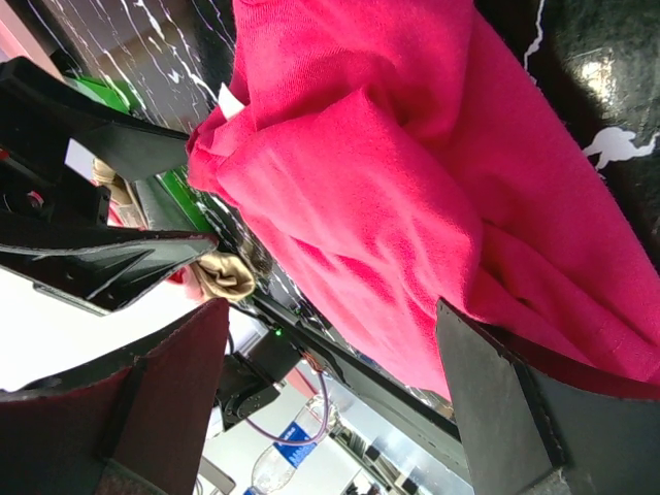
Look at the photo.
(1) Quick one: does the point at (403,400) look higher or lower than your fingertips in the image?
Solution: Lower
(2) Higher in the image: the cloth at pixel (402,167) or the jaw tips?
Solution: The cloth at pixel (402,167)
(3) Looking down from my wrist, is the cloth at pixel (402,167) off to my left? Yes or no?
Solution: No
